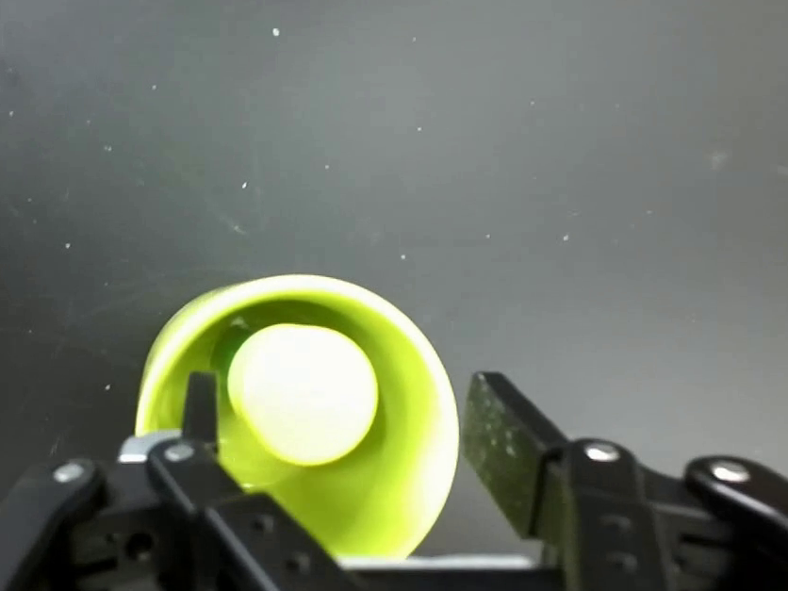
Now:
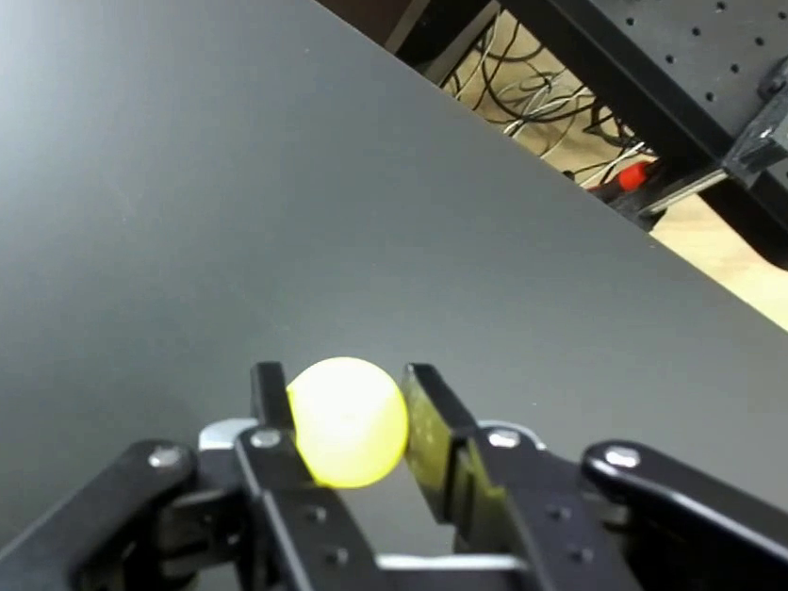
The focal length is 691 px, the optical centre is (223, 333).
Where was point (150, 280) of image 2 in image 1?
out of view
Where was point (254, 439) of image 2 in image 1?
on the gripper
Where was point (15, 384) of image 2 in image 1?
out of view
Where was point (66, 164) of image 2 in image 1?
out of view
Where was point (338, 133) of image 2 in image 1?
out of view
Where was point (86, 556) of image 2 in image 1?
on the gripper
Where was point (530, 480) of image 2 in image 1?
on the gripper
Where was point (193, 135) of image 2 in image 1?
out of view
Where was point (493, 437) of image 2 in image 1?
on the gripper
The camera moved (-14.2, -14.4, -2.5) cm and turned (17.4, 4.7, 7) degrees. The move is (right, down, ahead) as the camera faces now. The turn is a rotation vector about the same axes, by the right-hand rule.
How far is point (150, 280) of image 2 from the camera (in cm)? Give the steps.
Same point in image 1: out of view, so can't triangulate
Depth ≈ 32.4 cm
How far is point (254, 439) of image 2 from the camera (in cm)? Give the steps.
Same point in image 1: it moves with the camera, so can't triangulate
Depth ≈ 12.7 cm
